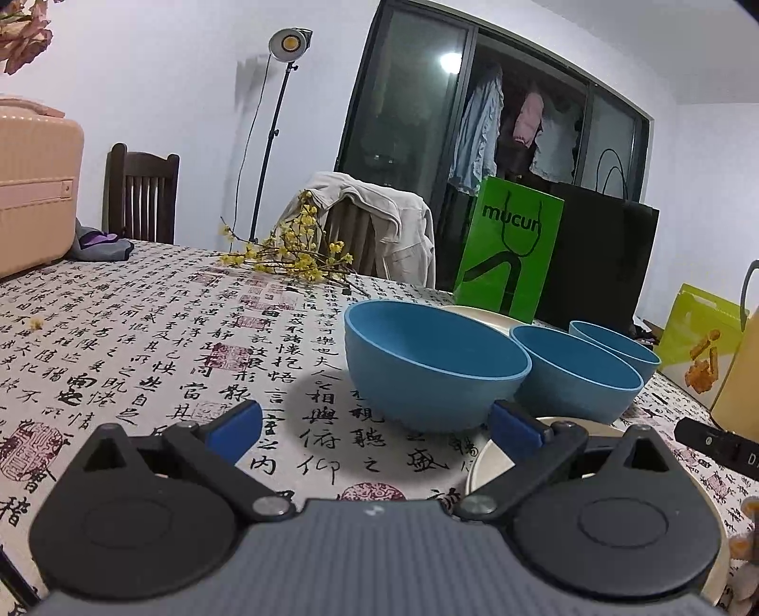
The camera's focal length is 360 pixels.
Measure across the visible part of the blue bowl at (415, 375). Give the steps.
Real span ≈ 12.4 cm
Opposite edges: (345, 342), (512, 397)
Span in the image = √((512 − 345)² + (397 − 342)²) = 176 px
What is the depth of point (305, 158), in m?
1.785
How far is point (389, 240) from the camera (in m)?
1.332
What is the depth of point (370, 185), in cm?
134.5
